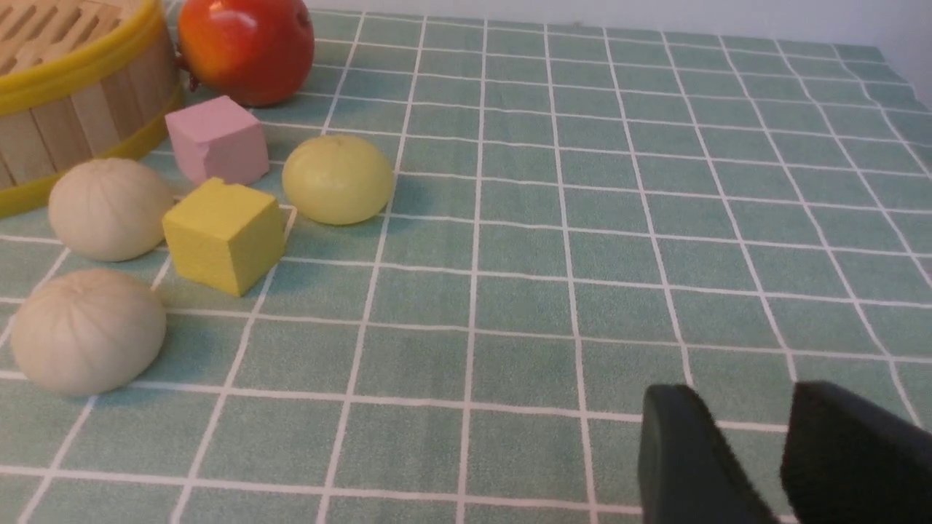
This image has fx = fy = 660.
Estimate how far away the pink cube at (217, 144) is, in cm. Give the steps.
Actual size ≈ 4.9 cm
Opposite edges: (175, 157), (262, 132)
Size in the image = √((262 - 175)² + (157 - 132)²) = 91 px
Distance = focal length × actual size / size in the image = 660 × 4.9 / 91 = 35.5 cm
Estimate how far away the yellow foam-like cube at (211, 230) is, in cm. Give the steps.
Actual size ≈ 5.4 cm
Opposite edges: (165, 215), (283, 255)
Size in the image = √((283 - 165)² + (255 - 215)²) = 125 px
Distance = focal length × actual size / size in the image = 660 × 5.4 / 125 = 28.5 cm
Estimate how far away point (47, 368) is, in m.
0.24
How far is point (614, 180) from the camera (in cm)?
39.2
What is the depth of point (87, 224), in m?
0.29
